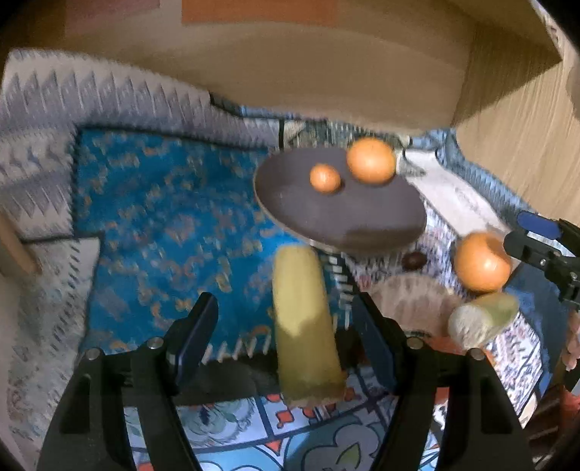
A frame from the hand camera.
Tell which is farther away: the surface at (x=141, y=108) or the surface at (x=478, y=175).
surface at (x=478, y=175)
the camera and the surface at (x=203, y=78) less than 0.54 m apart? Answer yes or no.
Yes
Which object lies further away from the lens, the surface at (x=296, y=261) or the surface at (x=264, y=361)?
surface at (x=296, y=261)
